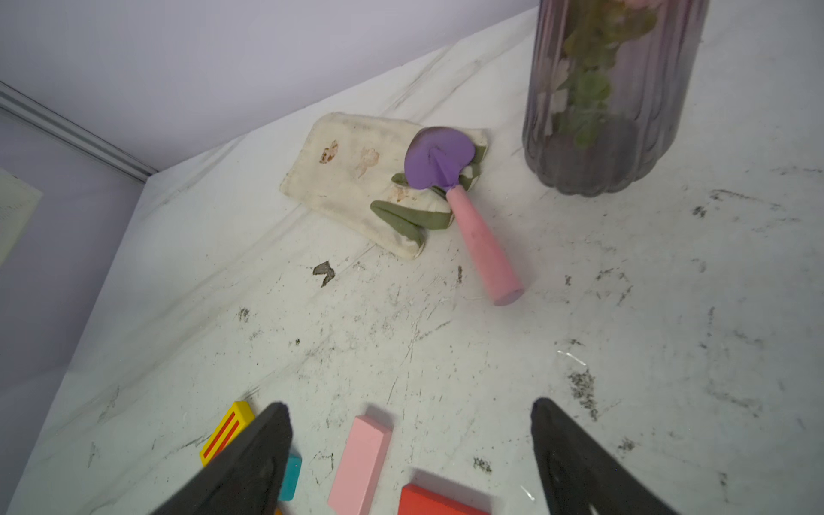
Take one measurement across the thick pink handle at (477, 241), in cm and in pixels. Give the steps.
Physical size ≈ 10.2 cm
Edge pixels: (448, 190), (512, 302)
Size in the image = √((512 − 448)² + (302 − 190)²) = 129 px
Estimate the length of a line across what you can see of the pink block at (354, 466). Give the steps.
Physical size ≈ 3.3 cm
Edge pixels: (340, 462), (379, 474)
Size in the image = √((379 − 340)² + (474 − 462)²) = 41 px
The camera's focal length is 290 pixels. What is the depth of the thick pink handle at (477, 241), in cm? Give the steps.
Distance from the camera = focal length × physical size ÷ size in the image = 290 × 10.2 ÷ 129 = 22.9 cm
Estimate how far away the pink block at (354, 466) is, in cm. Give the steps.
Distance from the camera = focal length × physical size ÷ size in the image = 290 × 3.3 ÷ 41 = 23.3 cm
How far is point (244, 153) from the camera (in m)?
0.49
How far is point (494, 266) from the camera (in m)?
0.22
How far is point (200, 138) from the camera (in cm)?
56.1
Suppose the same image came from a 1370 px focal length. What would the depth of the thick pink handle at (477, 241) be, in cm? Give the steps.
Distance from the camera = focal length × physical size ÷ size in the image = 1370 × 10.2 ÷ 129 = 108.3 cm
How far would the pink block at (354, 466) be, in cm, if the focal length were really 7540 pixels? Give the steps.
Distance from the camera = focal length × physical size ÷ size in the image = 7540 × 3.3 ÷ 41 = 606.9 cm
